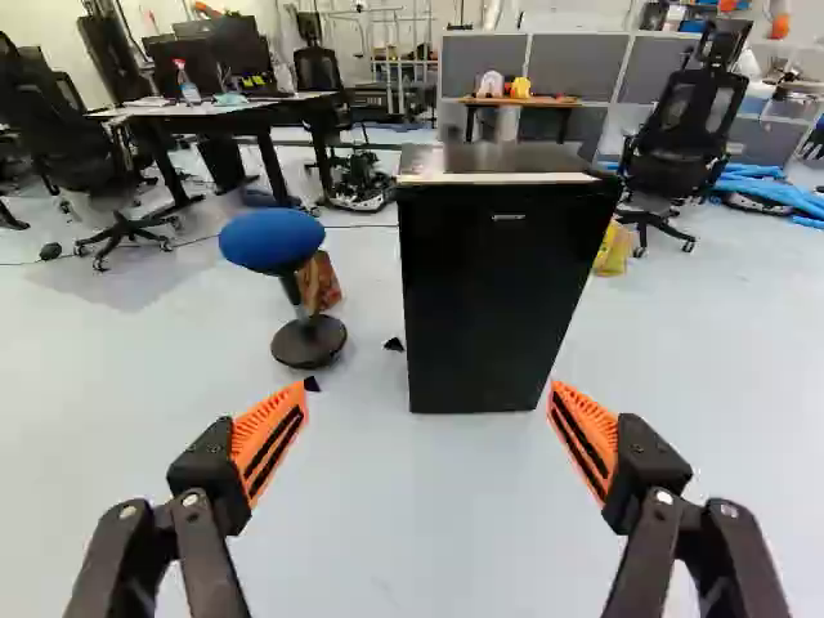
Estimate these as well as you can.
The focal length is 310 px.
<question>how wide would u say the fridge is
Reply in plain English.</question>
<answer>Something like 45.0 cm.</answer>
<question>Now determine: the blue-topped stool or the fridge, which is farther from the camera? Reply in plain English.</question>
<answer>The blue-topped stool lies farther out.</answer>
